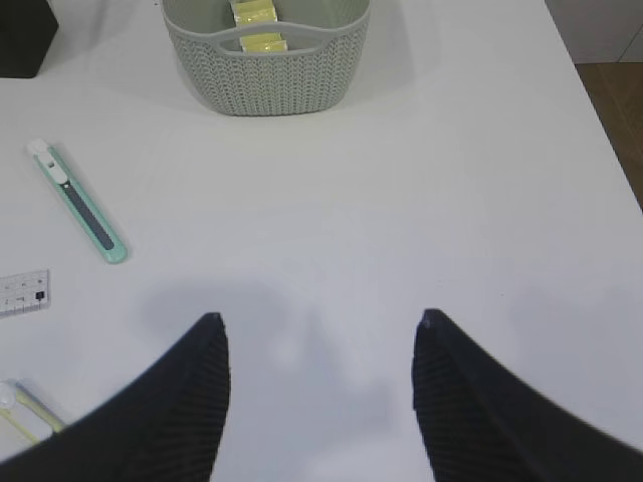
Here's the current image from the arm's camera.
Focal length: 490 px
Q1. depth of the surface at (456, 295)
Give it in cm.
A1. 33.5 cm

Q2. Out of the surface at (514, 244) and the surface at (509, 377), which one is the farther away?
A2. The surface at (514, 244)

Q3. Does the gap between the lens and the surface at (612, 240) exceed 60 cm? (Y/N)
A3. N

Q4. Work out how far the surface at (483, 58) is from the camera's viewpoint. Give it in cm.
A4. 45.8 cm

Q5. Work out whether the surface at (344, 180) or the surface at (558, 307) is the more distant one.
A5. The surface at (344, 180)

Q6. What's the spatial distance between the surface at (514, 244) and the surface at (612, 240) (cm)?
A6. 7.2 cm

